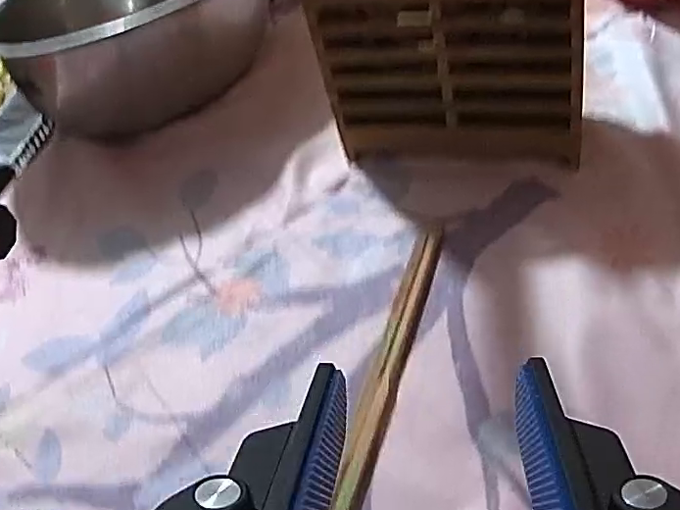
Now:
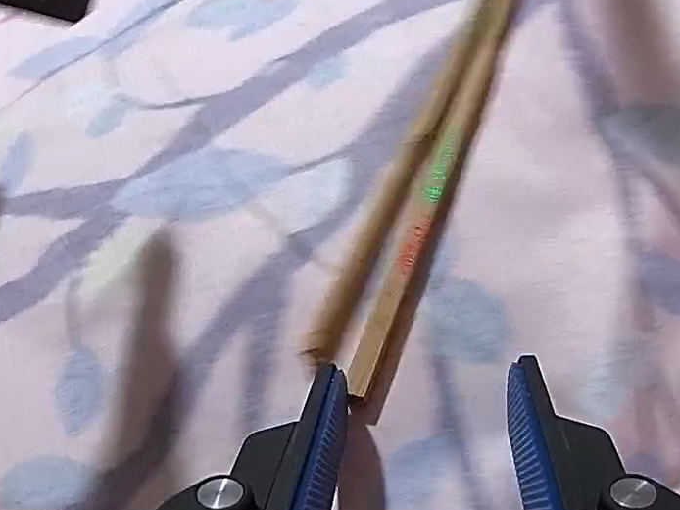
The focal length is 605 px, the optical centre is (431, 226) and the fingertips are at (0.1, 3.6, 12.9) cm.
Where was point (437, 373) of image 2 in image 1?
out of view
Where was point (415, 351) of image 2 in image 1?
out of view
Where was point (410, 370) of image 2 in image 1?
out of view
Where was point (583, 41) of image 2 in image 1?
[466, 351]
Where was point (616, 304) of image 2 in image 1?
out of view
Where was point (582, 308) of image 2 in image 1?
out of view
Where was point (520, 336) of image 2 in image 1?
out of view
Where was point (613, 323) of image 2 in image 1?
out of view
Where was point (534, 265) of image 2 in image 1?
out of view
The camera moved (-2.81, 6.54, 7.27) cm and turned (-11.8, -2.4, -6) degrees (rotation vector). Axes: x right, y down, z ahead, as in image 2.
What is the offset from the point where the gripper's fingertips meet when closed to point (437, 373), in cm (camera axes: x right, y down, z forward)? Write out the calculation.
In image 1: out of view, so can't triangulate
Estimated depth ≈ 13.2 cm
Right of the camera = (x − centre x) × depth / focal length = (437 − 431) × 13.2 / 605 = 0.1 cm
Down from the camera = (y − centre y) × depth / focal length = (373 − 226) × 13.2 / 605 = 3.2 cm
Offset = (right, down, depth) − fingertips = (0.1, 3.2, 13.2) − (0.1, 3.6, 12.9) = (0.0, -0.4, 0.3) cm
Between the fingers? yes
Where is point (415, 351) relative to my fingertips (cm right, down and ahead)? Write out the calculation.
In image 1: out of view, so can't triangulate
Estimated depth ≈ 13.6 cm
Right of the camera = (x − centre x) × depth / focal length = (415 − 431) × 13.6 / 605 = -0.4 cm
Down from the camera = (y − centre y) × depth / focal length = (351 − 226) × 13.6 / 605 = 2.8 cm
Offset = (right, down, depth) − fingertips = (-0.4, 2.8, 13.6) − (0.1, 3.6, 12.9) = (-0.5, -0.8, 0.7) cm
Between the fingers? maybe
